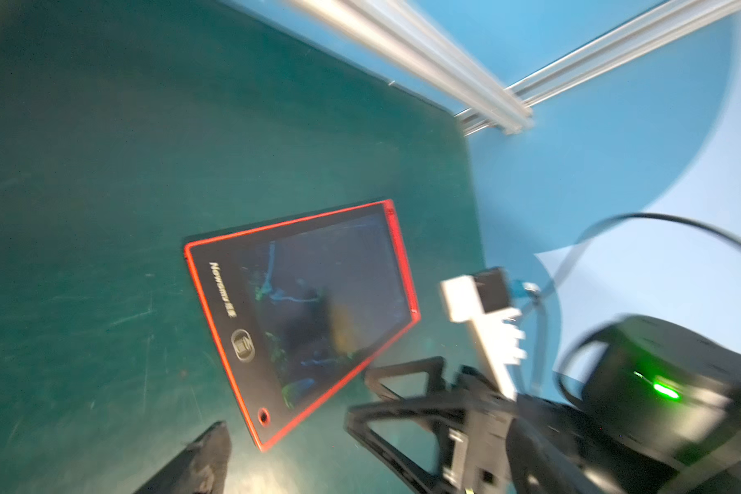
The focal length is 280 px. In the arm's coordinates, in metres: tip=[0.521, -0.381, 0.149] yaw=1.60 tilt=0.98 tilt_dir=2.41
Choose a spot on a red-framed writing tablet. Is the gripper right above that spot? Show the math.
Red-framed writing tablet: at (303, 317)
Where the gripper would land: (229, 372)
Error right in the image ≈ 0.055 m
Error up in the image ≈ 0.033 m
Image right, in the arm's axes = (cos(yaw), sin(yaw)) = (cos(1.60), sin(1.60)) = (-0.029, 1.000)
Image up, in the arm's axes = (-sin(yaw), cos(yaw)) = (-1.000, -0.029)
Move = error right * image right + error up * image up = 0.055 * (-0.029, 1.000) + 0.033 * (-1.000, -0.029) = (-0.035, 0.054) m
Goal = tip + move = (0.521, -0.381) + (-0.035, 0.054) = (0.486, -0.327) m
Length of the move = sqrt((-0.035)^2 + 0.054^2) = 0.064 m
Lined up (within 0.02 m)? 0.064 >= 0.02, so no
